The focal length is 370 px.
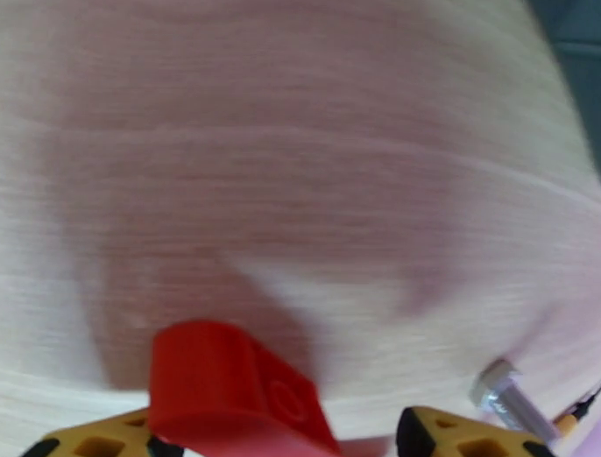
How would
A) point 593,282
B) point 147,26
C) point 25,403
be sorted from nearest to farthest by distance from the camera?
point 147,26 < point 25,403 < point 593,282

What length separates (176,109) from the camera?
0.07m

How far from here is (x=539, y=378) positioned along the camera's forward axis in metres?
0.16

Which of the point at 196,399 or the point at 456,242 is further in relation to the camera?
the point at 456,242

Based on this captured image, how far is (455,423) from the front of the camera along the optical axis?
7.5 cm

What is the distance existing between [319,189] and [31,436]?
5.28 inches

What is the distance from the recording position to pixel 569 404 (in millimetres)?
211

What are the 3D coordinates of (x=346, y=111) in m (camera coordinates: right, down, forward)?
(0.011, -0.027, 0.081)

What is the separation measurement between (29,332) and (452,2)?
0.15 m

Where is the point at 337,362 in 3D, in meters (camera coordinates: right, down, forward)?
(0.012, 0.041, 0.108)

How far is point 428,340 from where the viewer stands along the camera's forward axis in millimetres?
116

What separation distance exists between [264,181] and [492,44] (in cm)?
7.7

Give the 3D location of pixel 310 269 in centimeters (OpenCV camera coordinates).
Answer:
(0.3, 1.0, 9.3)

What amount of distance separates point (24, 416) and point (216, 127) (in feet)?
0.38

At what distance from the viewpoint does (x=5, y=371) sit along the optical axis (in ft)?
0.26

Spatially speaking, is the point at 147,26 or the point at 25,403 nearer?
the point at 147,26

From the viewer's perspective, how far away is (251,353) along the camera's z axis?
8.7 cm

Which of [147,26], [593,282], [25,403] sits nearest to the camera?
[147,26]

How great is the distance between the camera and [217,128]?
7.5 cm

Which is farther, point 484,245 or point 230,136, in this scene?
point 484,245

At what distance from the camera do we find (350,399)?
11.7cm

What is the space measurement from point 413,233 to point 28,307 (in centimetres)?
10.7

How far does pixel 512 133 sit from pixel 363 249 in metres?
0.06
